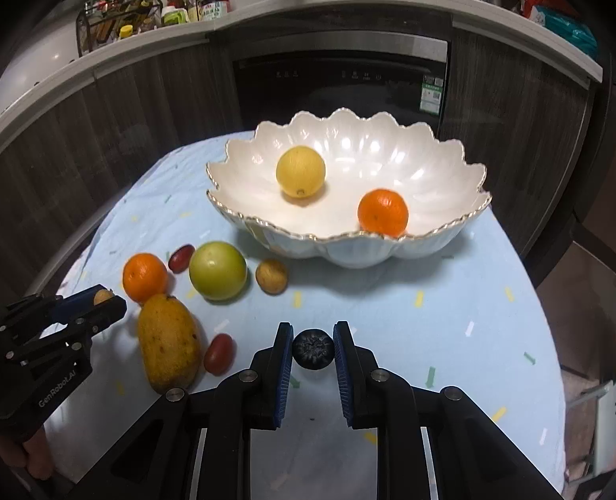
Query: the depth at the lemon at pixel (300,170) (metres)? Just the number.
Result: 0.233
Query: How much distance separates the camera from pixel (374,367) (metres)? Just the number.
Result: 0.080
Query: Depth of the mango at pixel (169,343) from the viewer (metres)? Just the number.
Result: 0.131
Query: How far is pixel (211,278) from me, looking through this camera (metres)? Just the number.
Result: 0.168
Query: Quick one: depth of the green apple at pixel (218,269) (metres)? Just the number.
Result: 0.169
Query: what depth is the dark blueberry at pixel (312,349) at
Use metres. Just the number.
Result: 0.105
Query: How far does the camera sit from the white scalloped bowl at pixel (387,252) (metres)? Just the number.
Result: 0.147
